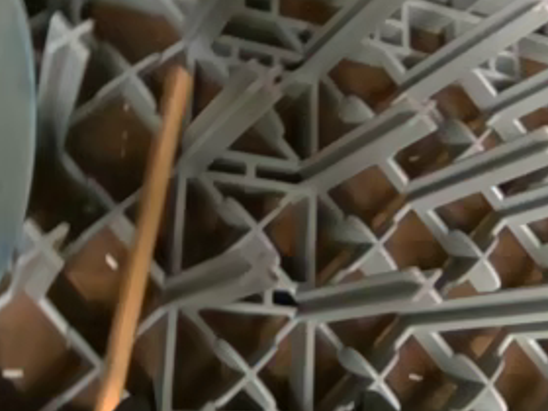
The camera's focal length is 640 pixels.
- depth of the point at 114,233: 0.227 m
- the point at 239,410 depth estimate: 0.235 m
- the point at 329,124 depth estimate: 0.276 m
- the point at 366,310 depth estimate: 0.206 m
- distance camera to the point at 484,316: 0.228 m
